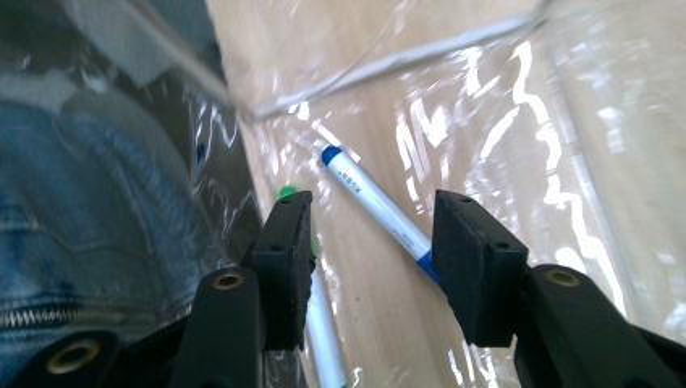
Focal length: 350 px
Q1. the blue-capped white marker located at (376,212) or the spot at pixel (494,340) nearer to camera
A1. The spot at pixel (494,340)

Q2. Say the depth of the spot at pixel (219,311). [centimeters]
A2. Approx. 6.0 cm

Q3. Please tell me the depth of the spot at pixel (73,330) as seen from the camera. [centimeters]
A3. Approx. 18.2 cm

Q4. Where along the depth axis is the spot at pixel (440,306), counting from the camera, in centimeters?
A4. Approx. 21.9 cm

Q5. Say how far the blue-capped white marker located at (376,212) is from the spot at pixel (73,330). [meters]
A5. Approx. 0.175 m

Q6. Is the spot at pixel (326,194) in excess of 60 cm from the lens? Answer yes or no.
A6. No

